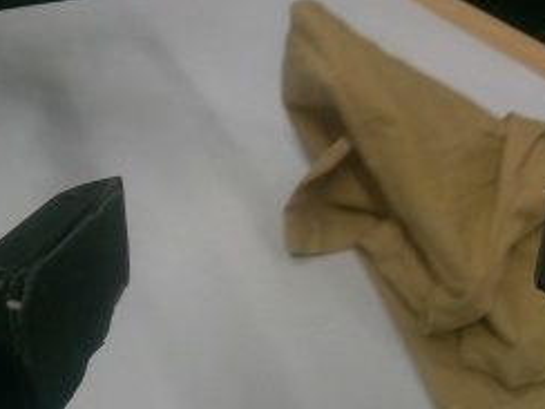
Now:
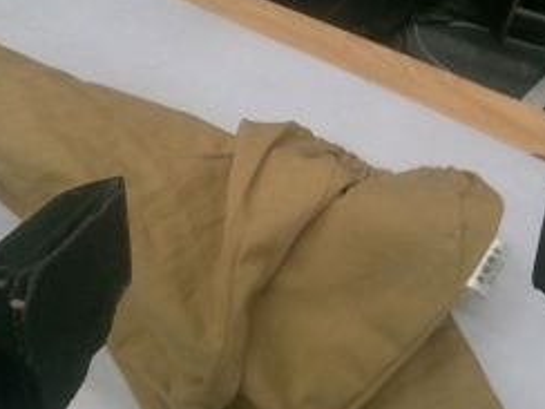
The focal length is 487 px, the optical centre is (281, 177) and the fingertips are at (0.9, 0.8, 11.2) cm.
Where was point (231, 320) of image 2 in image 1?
[495, 257]
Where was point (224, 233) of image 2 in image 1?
[498, 192]
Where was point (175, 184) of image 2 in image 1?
[462, 146]
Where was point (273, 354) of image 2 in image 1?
[512, 298]
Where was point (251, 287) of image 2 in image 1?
[512, 238]
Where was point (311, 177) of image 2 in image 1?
out of view
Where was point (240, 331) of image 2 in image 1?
[499, 267]
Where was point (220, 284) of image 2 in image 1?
[490, 229]
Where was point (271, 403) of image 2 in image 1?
[510, 332]
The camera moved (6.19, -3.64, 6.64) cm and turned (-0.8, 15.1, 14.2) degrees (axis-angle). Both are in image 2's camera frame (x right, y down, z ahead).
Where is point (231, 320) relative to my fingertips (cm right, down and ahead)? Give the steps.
Match in image 1: (495, 257)
Lens distortion: small
Without the rotation = (495, 257) rotated by (0.8, -15.1, -14.2) degrees = (367, 209)
Disparity in x = 367 - 231 = 136 px
Pixels from centre = 367 - 281 = 86 px
Depth = (focal length * move right - pixels from centre * move ahead) / disparity = (487 * 6.19 - 86 * 6.64) / 136 = (3014.53 - 571.04) / 136 = 2443.49 / 136 = 18.0 cm
Right of the camera = (x - centre x) * depth / focal length = (231 - 281) * 18.0 / 487 = -1.8 cm
Down from the camera = (y - centre y) * depth / focal length = (320 - 177) * 18.0 / 487 = 5.3 cm
Offset = (right, down, depth) - fingertips = (-1.8, 5.3, 18.0) - (0.9, 0.8, 11.2) = (-2.7, 4.5, 6.8) cm
Between the fingers? no
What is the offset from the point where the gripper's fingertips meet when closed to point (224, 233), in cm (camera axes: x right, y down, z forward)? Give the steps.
Match in image 1: (498, 192)
Lens distortion: small
Without the rotation = (498, 192) rotated by (0.8, -15.1, -14.2) degrees = (355, 150)
Disparity in x = 355 - 224 = 131 px
Pixels from centre = 355 - 281 = 74 px
Depth = (focal length * move right - pixels from centre * move ahead) / disparity = (487 * 6.19 - 74 * 6.64) / 131 = (3014.53 - 491.36) / 131 = 2523.17 / 131 = 19.3 cm
Right of the camera = (x - centre x) * depth / focal length = (224 - 281) * 19.3 / 487 = -2.3 cm
Down from the camera = (y - centre y) * depth / focal length = (233 - 177) * 19.3 / 487 = 2.2 cm
Offset = (right, down, depth) - fingertips = (-2.3, 2.2, 19.3) - (0.9, 0.8, 11.2) = (-3.2, 1.4, 8.1) cm
Between the fingers? no
